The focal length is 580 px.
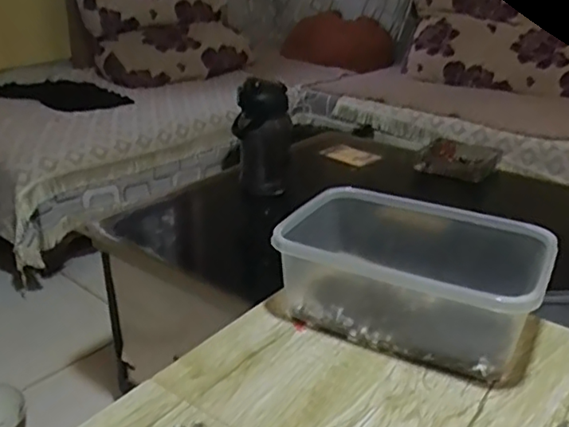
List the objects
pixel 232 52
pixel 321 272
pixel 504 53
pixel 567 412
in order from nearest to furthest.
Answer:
pixel 567 412 < pixel 321 272 < pixel 504 53 < pixel 232 52

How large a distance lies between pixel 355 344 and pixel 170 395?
0.177m

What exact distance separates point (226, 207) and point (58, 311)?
25.46 inches

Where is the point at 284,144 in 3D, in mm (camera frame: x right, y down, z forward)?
(-1, -128, 1071)

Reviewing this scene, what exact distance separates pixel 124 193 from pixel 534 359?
1230mm

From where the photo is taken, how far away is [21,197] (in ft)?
4.289

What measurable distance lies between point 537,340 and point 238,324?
28.2 cm

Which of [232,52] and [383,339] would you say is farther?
[232,52]

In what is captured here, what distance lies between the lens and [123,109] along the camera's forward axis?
5.659 feet

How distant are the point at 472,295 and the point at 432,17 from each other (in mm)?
1884

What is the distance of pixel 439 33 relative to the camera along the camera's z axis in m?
2.118

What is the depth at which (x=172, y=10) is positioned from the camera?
2.097 meters

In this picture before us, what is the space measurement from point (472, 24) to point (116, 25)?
4.130 feet

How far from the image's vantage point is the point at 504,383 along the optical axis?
19.30 inches

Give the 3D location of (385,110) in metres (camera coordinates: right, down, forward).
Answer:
(0.319, -0.326, 1.827)

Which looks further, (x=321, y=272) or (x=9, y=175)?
(x=9, y=175)

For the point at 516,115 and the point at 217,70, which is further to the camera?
the point at 217,70

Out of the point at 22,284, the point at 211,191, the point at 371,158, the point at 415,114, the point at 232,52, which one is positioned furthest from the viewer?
the point at 232,52

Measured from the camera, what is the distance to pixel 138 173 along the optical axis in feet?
5.149

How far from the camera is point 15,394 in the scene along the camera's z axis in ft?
3.491

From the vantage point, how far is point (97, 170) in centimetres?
145.9

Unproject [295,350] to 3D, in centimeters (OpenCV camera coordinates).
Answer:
(1.0, 12.5, 52.6)

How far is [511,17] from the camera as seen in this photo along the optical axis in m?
2.038
